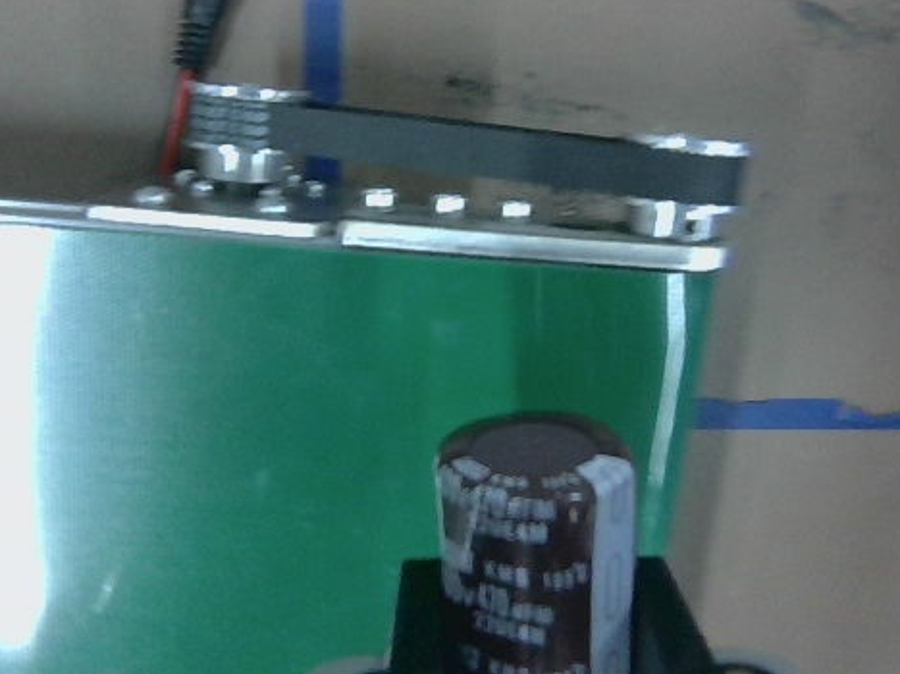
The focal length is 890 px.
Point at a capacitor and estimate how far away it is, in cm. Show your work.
Position in the image: (534, 486)
Edge pixels: (442, 579), (631, 579)
Size in pixels = 631 − 442 = 189 px
True size ≈ 3.0 cm
Depth = focal length × true size / size in pixels = 890 × 3.0 / 189 = 14.1 cm
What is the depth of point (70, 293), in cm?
18.0
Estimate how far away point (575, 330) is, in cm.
18.6
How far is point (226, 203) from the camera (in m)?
0.190
